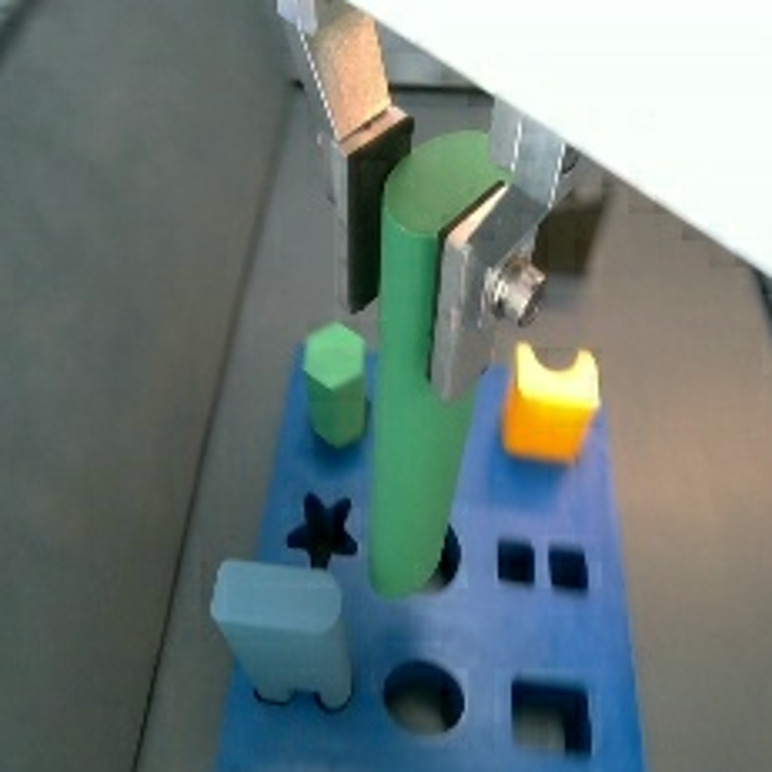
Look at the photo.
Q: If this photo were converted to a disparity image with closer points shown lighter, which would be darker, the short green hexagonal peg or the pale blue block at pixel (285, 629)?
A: The short green hexagonal peg
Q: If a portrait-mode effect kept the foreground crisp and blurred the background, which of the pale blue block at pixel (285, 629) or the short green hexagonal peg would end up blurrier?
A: The short green hexagonal peg
